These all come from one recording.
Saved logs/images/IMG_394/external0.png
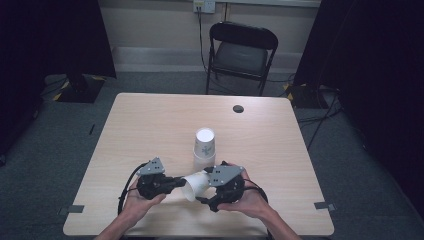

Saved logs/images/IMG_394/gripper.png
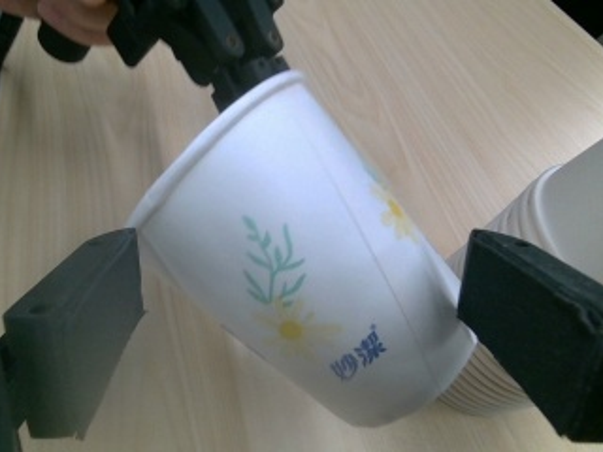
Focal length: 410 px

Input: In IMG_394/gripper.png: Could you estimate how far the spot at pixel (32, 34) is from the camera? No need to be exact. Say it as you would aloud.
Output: Twenty-eight centimetres.
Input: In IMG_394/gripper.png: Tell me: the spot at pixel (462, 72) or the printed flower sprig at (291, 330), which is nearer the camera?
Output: The printed flower sprig at (291, 330).
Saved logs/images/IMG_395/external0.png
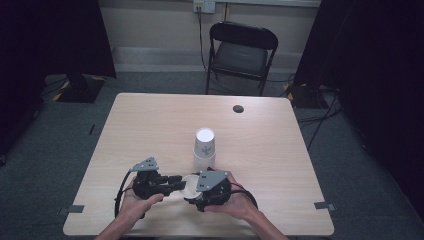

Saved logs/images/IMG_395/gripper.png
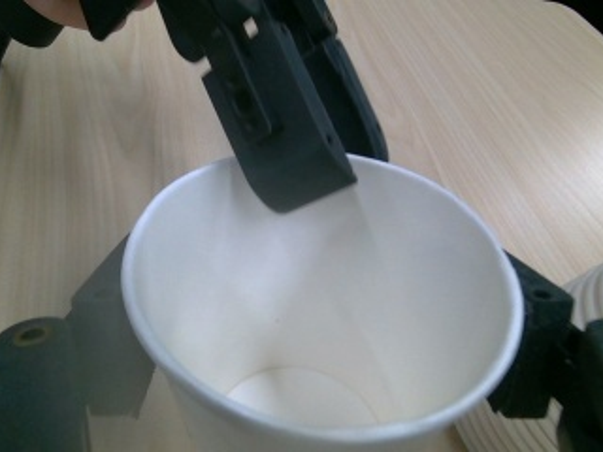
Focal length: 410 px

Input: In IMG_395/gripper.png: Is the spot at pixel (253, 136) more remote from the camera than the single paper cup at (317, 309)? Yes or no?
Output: No.
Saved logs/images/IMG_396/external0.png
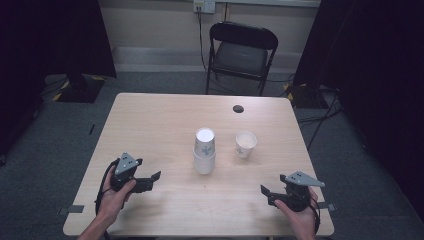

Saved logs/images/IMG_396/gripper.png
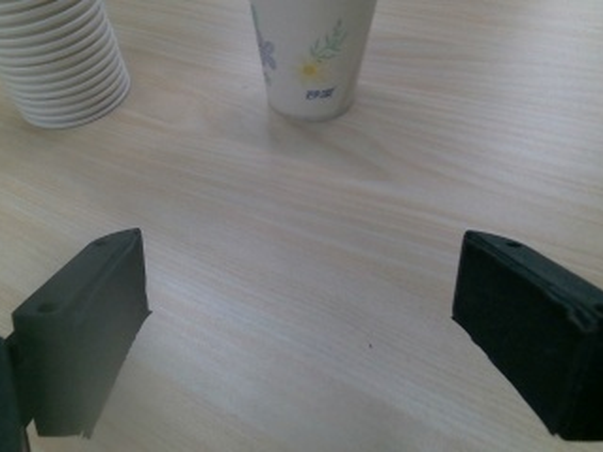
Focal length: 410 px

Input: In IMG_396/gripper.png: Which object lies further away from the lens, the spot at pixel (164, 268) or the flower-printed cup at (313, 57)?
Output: The flower-printed cup at (313, 57).
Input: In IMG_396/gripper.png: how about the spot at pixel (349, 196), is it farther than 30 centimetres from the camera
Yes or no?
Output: No.
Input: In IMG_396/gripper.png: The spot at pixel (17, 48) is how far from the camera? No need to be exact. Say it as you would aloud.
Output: Nineteen centimetres.
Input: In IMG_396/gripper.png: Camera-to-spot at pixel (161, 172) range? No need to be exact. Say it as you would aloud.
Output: Twenty-one centimetres.
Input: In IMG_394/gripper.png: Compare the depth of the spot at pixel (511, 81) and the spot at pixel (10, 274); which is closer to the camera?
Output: The spot at pixel (10, 274).
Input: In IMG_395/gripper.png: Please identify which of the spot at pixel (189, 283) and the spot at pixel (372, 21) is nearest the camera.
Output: The spot at pixel (189, 283).
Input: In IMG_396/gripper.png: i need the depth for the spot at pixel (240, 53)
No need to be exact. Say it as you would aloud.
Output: Twenty-eight centimetres.
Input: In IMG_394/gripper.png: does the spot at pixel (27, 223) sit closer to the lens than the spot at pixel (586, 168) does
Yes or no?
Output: No.
